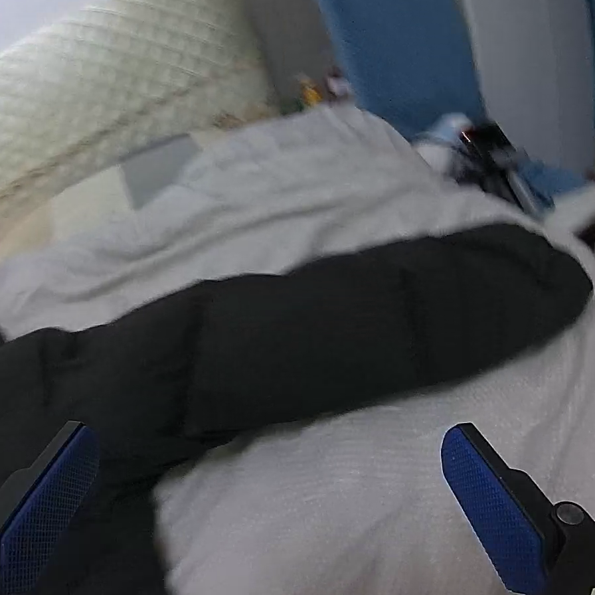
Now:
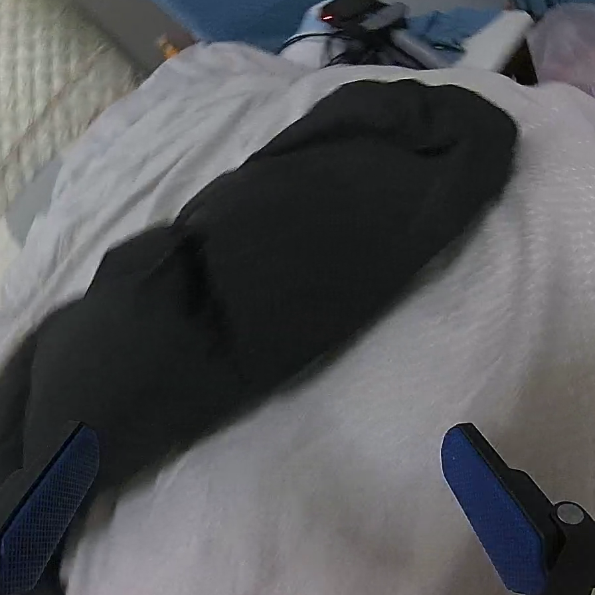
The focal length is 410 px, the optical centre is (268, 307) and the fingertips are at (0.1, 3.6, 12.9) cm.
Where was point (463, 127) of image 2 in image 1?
[567, 280]
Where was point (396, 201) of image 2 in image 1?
[520, 309]
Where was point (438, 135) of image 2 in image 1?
[553, 278]
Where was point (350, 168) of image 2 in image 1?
[502, 278]
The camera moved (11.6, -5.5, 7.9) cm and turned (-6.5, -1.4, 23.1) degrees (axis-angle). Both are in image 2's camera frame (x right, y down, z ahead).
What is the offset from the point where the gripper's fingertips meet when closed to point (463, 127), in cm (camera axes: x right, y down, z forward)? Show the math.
In image 1: (567, 280)
Lens distortion: too large to triangulate
Depth ≈ 18.1 cm
Right of the camera ≈ 10.2 cm
Down from the camera ≈ -9.4 cm
Offset = (right, down, depth) - fingertips = (10.2, -9.4, 18.1) - (0.1, 3.6, 12.9) = (10.1, -13.0, 5.2) cm
Between the fingers? no
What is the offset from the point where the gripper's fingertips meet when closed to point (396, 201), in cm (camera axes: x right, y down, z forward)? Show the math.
In image 1: (520, 309)
Lens distortion: too large to triangulate
Depth ≈ 18.0 cm
Right of the camera ≈ 6.0 cm
Down from the camera ≈ -4.9 cm
Offset = (right, down, depth) - fingertips = (6.0, -4.9, 18.0) - (0.1, 3.6, 12.9) = (5.9, -8.5, 5.1) cm
Between the fingers? no
